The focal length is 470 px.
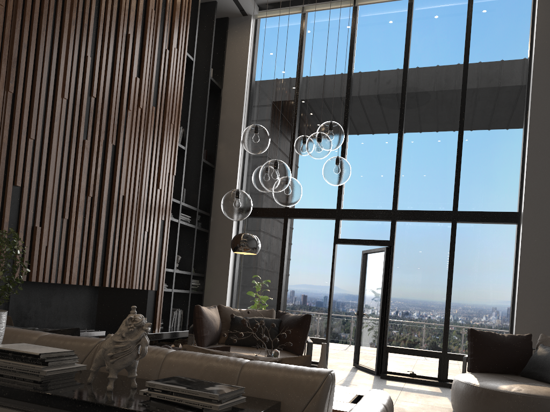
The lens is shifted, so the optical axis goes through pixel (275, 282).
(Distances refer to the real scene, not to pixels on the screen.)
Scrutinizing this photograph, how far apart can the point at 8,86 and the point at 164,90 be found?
2.42 meters

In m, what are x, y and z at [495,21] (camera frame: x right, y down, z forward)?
(3.22, -3.82, 6.86)

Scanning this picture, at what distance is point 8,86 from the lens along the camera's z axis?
13.2ft

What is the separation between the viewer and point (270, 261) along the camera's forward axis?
25.7 ft

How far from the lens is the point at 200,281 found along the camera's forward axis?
25.9ft

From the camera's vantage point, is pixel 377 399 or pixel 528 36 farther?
pixel 528 36

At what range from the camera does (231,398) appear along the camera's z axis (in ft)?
4.79

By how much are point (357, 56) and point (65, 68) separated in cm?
473

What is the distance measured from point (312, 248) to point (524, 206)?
121 inches

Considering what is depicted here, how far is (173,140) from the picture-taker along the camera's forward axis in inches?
253

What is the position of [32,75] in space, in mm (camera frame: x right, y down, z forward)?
(-2194, -1876, 4254)

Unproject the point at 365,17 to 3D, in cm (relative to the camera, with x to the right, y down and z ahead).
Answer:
(145, -424, 752)

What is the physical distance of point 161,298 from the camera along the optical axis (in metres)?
6.43

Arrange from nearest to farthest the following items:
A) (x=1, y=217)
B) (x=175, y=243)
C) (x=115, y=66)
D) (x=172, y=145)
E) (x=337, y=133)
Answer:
(x=337, y=133) < (x=1, y=217) < (x=115, y=66) < (x=172, y=145) < (x=175, y=243)

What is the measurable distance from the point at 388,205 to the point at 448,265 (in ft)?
4.17

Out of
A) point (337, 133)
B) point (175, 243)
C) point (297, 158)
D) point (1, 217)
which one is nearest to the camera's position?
point (337, 133)

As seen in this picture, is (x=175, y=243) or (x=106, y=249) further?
(x=175, y=243)

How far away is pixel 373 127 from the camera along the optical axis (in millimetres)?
7369

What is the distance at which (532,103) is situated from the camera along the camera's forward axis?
638cm

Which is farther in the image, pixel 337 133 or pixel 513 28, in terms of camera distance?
pixel 513 28

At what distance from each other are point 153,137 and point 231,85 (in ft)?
8.41

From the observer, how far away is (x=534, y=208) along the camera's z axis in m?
6.30

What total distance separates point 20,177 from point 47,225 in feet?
1.65
